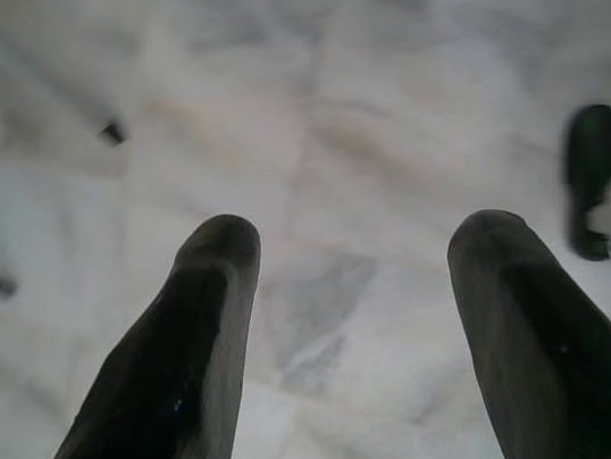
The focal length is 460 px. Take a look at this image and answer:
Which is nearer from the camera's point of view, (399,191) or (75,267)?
(399,191)

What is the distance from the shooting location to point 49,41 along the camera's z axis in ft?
2.72

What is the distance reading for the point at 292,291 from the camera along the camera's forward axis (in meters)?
0.66

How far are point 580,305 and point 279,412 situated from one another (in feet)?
2.31

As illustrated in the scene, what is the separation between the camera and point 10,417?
2.860 ft

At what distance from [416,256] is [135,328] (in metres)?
0.57

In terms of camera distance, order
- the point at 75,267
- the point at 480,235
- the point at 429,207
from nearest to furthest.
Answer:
the point at 480,235 < the point at 429,207 < the point at 75,267

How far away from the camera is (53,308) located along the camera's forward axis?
2.719 ft

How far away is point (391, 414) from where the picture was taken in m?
0.67

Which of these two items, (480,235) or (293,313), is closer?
(480,235)

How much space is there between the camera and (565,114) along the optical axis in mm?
537

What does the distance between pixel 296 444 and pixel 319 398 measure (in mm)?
95

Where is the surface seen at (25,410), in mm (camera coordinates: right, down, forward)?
(-518, 336, 864)

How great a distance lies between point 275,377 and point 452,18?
0.55 metres

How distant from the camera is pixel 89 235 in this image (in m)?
0.81

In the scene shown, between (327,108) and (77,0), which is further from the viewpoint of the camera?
(77,0)

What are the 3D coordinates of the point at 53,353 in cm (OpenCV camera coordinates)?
(-45.2, 22.4, 83.6)

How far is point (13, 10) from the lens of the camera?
2.759 ft

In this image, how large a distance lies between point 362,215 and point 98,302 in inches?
19.88

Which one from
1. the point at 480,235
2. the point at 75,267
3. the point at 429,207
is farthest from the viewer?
the point at 75,267

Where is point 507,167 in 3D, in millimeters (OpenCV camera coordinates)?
(251, -77, 561)

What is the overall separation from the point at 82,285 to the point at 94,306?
4.3cm

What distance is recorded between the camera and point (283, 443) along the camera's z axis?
0.72m
